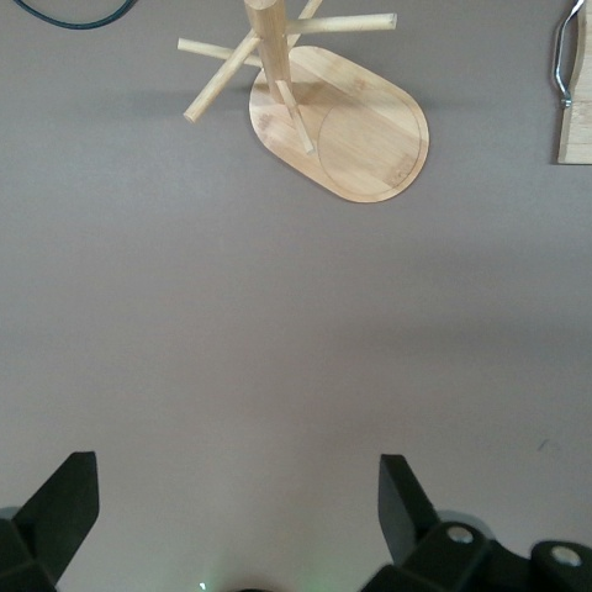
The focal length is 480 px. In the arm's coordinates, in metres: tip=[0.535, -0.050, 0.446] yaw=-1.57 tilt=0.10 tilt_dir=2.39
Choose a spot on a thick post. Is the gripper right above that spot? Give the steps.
Thick post: pixel (273, 54)
Spot straight below the gripper: (284, 293)
Error right in the picture ≈ 0.001 m
Error up in the picture ≈ 0.217 m
Picture right, in the arm's axes = (cos(yaw), sin(yaw)) = (cos(-1.57), sin(-1.57)) = (0.001, -1.000)
Picture up, in the arm's axes = (-sin(yaw), cos(yaw)) = (1.000, 0.001)
Move = error right × picture right + error up × picture up = 0.001 × (0.001, -1.000) + 0.217 × (1.000, 0.001) = (0.217, -0.001) m
New position = tip + move = (0.535, -0.050) + (0.217, -0.001) = (0.752, -0.051) m
Length of the move = √(0.217² + (-0.001)²) = 0.217 m
Lined up (within 0.02 m)? 0.217 ≥ 0.02, so no
